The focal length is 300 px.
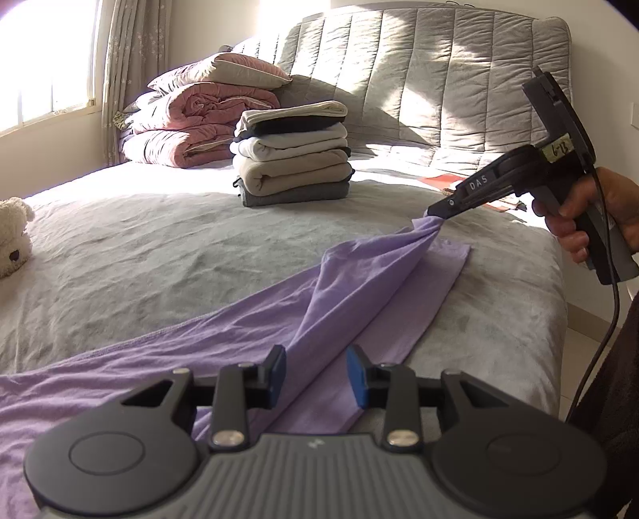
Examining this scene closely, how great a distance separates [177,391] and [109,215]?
557 mm

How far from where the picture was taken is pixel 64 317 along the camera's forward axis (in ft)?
0.69

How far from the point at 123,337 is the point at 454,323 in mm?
266

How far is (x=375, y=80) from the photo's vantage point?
856 millimetres

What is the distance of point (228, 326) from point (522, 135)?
872mm

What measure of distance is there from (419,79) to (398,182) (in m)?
0.46

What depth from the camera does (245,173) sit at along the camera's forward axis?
46.6cm

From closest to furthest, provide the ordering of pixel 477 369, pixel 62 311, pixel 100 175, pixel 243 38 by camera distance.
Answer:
pixel 477 369
pixel 62 311
pixel 100 175
pixel 243 38

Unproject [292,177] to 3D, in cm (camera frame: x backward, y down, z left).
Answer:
(-48.9, -17.8, 3.9)

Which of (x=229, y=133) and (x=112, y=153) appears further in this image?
(x=112, y=153)

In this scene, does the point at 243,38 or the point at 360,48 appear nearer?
the point at 360,48

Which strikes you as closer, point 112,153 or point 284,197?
point 284,197

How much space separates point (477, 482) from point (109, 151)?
252.7 centimetres

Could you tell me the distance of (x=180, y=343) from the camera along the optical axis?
0.19 meters

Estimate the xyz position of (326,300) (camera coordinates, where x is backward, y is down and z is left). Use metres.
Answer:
(-0.230, 0.014, -0.008)

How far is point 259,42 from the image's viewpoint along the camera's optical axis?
45.55 inches

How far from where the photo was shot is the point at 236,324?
0.705 ft

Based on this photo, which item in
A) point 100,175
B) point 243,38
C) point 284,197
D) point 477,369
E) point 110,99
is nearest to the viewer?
point 477,369

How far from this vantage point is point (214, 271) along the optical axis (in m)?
0.29

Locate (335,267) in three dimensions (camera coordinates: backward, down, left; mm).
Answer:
(-263, -12, -18)

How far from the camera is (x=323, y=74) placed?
980 millimetres

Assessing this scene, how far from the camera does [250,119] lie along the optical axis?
42.3 cm

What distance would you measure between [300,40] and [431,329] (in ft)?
4.50
